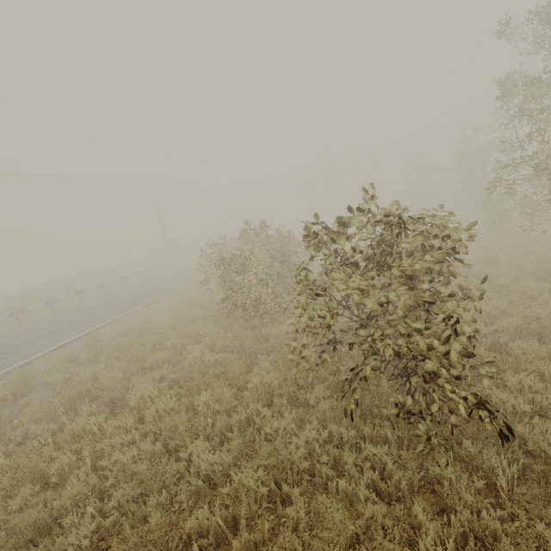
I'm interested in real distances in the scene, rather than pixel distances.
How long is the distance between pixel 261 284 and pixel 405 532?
7.83m

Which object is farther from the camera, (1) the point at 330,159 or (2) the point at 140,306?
(1) the point at 330,159

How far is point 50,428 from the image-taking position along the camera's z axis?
5.85 m

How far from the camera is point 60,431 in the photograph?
593 centimetres

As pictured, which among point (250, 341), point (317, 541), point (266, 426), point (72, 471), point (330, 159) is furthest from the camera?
point (330, 159)

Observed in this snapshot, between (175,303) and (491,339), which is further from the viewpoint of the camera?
(175,303)

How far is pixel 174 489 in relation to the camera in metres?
3.94

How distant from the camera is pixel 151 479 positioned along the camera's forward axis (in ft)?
14.2

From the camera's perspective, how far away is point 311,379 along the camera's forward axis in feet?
17.7

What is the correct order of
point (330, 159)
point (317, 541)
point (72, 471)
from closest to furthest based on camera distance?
point (317, 541) → point (72, 471) → point (330, 159)

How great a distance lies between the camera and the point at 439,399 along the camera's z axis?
11.9 ft

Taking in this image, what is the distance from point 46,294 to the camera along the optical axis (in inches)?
866

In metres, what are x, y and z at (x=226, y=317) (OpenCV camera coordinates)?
(-1.79, 1.54, 10.13)

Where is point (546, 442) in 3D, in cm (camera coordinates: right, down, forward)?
(331, 205, 337)

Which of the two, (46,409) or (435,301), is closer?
(435,301)

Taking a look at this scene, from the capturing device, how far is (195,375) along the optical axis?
6.21 metres

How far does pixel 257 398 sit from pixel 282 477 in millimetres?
1861

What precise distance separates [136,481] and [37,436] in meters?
3.35

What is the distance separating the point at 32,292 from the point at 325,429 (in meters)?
25.7

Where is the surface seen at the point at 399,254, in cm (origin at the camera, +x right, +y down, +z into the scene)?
(194, -33, 434)

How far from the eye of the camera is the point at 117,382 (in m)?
6.99
